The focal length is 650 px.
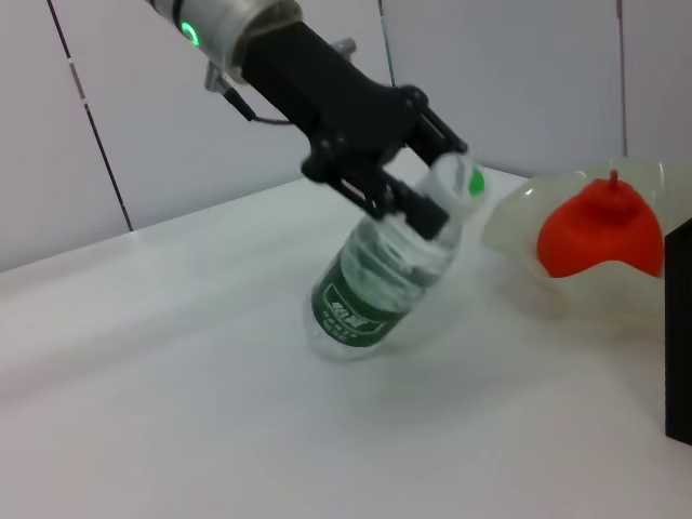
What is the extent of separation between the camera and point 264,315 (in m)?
0.555

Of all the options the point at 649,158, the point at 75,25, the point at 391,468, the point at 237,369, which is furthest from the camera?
the point at 75,25

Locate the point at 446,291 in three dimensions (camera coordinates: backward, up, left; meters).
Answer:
(-0.530, -0.025, -0.075)

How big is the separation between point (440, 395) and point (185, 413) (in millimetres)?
172

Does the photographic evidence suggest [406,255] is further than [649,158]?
No

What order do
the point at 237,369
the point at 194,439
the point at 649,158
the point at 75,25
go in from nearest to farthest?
the point at 194,439 < the point at 237,369 < the point at 649,158 < the point at 75,25

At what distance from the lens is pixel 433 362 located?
43.9cm

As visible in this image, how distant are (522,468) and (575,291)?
13.1cm

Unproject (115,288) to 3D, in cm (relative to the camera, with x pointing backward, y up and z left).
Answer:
(-68.1, -2.8, 24.6)

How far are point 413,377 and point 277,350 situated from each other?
0.118 meters

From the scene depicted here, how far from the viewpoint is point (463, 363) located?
43.1 cm

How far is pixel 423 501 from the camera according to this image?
32.9 centimetres

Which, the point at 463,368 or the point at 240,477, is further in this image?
the point at 463,368

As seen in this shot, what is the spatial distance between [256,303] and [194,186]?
1.178 ft

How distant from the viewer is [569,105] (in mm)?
652

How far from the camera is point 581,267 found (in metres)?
0.463

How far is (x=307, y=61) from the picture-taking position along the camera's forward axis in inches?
13.95

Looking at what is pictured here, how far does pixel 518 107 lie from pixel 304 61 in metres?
0.425

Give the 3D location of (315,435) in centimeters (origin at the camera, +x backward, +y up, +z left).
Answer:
(-39.3, -10.4, 2.3)

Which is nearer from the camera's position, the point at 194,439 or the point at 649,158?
the point at 194,439

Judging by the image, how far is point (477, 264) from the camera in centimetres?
56.5

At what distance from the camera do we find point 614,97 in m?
0.599

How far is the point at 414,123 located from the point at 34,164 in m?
0.617
